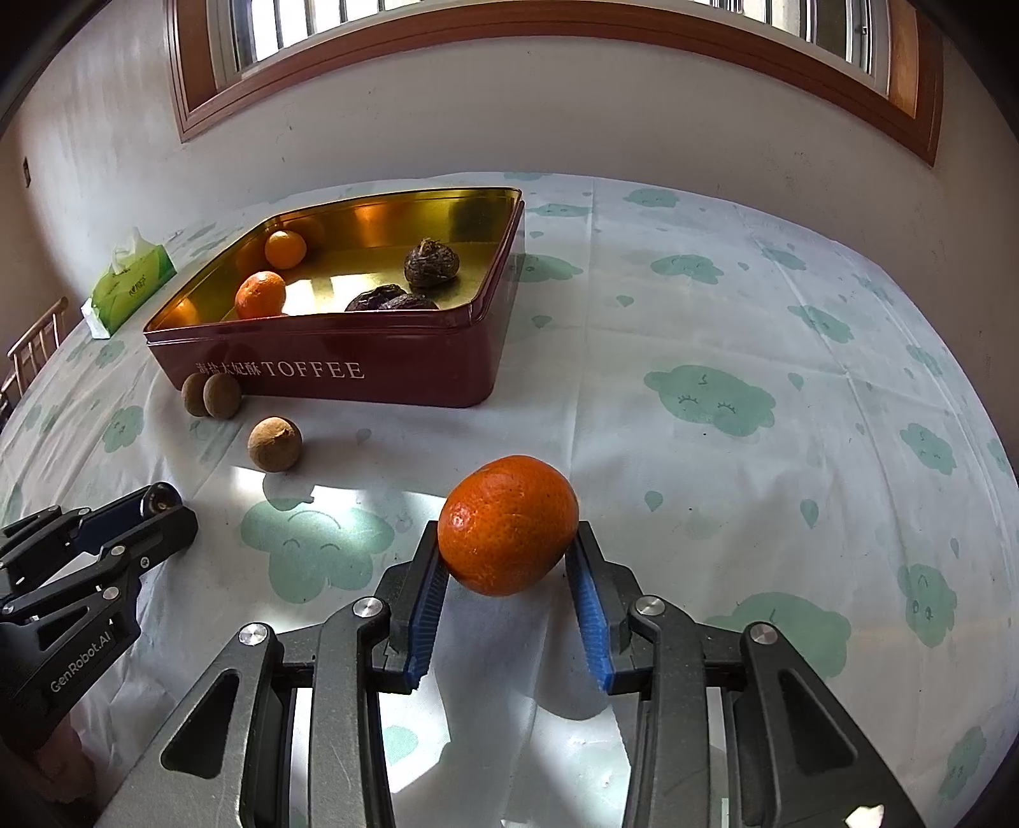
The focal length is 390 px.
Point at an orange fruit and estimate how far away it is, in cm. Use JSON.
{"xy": [507, 524], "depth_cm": 9.3}
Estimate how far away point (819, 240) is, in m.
0.346
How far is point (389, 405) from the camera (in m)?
0.180
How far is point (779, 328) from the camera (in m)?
0.216
